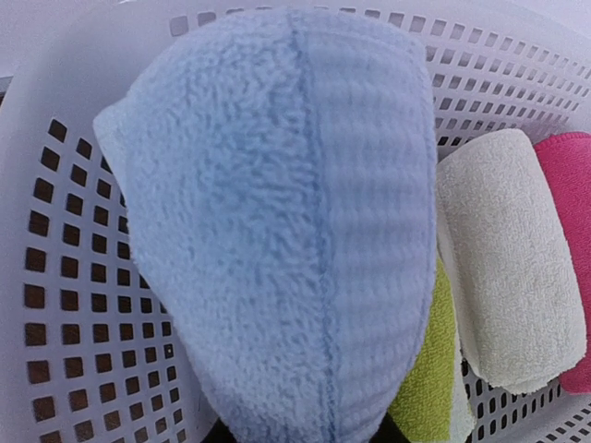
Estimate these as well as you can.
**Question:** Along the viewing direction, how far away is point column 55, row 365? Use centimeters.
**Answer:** Approximately 6 cm.

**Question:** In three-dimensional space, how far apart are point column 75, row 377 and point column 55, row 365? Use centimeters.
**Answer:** Approximately 1 cm.

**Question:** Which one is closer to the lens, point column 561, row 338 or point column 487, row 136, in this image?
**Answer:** Point column 561, row 338.

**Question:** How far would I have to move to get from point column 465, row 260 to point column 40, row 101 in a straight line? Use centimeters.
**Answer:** Approximately 17 cm.

